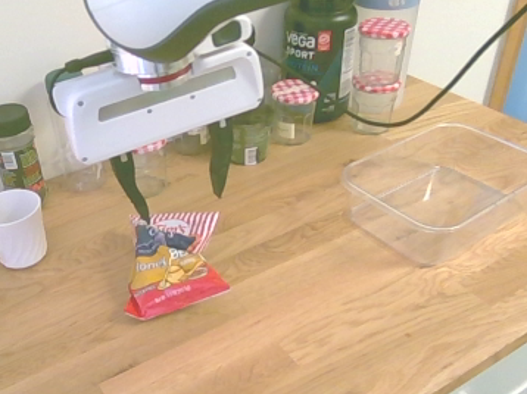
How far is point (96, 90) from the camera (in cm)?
51.8
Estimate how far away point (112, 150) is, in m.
0.556
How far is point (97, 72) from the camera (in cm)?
52.4
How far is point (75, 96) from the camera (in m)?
0.514
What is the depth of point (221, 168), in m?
0.626
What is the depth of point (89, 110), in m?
0.525
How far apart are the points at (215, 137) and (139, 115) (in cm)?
9.4
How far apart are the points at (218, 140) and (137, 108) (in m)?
0.102
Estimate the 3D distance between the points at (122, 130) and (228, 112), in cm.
11.1
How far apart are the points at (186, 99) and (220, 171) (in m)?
0.102
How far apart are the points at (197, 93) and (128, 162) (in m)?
0.096
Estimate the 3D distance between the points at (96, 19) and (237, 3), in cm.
10.0
